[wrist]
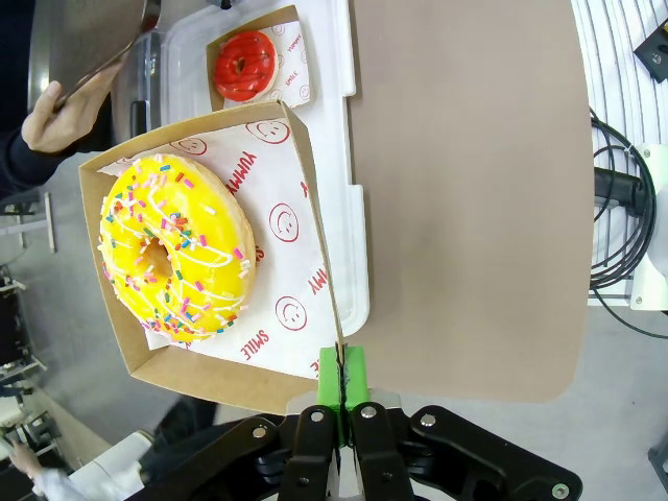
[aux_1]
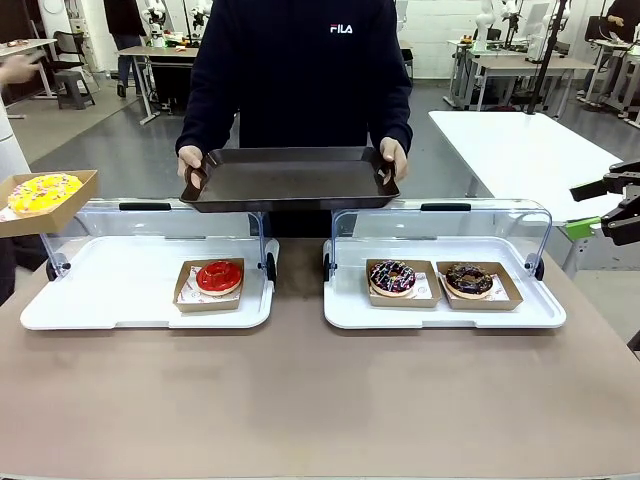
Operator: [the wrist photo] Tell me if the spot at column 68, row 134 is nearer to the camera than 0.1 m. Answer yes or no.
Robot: no
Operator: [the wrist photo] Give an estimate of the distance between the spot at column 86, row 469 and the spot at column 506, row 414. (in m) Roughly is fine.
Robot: 2.7 m
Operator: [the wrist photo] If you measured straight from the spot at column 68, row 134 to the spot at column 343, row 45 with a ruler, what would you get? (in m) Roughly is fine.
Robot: 0.3 m
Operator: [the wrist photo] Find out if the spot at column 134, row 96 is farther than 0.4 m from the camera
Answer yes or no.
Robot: no
